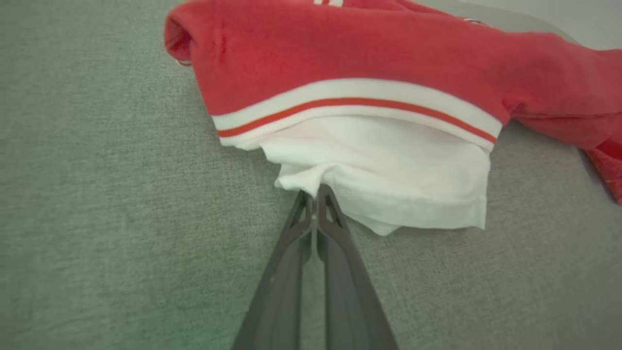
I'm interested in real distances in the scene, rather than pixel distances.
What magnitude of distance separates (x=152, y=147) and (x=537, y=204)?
0.233m

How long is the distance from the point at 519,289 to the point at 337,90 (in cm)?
14.4

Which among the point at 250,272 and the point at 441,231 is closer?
the point at 250,272

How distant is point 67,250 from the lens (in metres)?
0.089

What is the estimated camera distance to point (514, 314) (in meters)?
0.117

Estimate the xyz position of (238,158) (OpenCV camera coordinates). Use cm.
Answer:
(-3.6, -0.5, 12.1)

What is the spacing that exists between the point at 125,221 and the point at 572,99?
245 mm

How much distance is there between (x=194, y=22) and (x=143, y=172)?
6.9cm

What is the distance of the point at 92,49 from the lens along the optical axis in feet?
0.459

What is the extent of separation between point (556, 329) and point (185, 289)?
189mm

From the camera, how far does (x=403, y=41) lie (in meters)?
0.109

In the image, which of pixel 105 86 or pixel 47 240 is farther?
pixel 105 86

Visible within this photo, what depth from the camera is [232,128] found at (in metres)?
0.104

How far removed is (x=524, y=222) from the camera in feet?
0.469

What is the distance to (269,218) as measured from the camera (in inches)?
4.36

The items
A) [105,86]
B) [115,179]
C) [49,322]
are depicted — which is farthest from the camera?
[105,86]

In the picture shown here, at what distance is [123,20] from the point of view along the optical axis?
16.0cm

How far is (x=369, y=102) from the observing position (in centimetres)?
11.6

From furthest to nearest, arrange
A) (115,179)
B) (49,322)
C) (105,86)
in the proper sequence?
1. (105,86)
2. (115,179)
3. (49,322)

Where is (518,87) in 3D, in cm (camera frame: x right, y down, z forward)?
(11.7, -4.5, 12.8)

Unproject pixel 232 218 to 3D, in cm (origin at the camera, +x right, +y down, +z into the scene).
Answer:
(-3.5, 2.3, 10.7)

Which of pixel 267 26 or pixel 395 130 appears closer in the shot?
pixel 267 26

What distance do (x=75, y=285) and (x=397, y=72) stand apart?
160 millimetres
